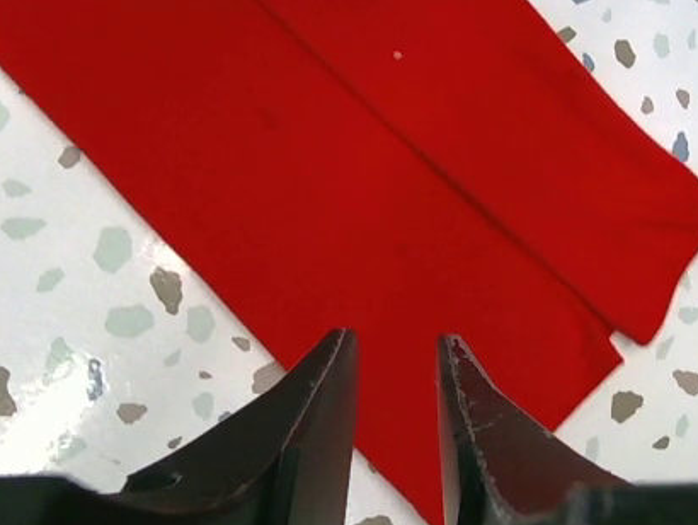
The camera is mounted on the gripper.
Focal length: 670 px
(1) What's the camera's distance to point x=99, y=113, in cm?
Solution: roughly 29 centimeters
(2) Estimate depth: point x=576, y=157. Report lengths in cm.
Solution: roughly 33 centimeters
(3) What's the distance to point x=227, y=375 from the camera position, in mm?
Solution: roughly 295 millimeters
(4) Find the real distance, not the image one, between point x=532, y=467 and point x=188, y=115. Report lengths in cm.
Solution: roughly 26 centimeters
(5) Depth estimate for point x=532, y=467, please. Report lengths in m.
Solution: roughly 0.08 meters
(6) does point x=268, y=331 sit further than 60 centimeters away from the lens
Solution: no
